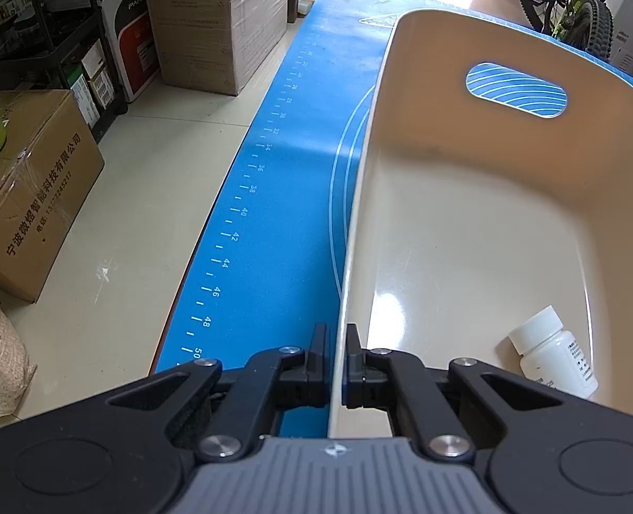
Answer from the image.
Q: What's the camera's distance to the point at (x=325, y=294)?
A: Roughly 23.2 cm.
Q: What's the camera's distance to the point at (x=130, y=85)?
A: Roughly 89.1 cm.
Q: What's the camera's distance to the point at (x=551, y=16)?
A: Roughly 77.8 cm.
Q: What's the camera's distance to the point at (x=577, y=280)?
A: Roughly 23.9 cm.
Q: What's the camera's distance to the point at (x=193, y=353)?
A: Roughly 21.0 cm.
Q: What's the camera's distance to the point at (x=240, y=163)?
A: Roughly 27.6 cm.
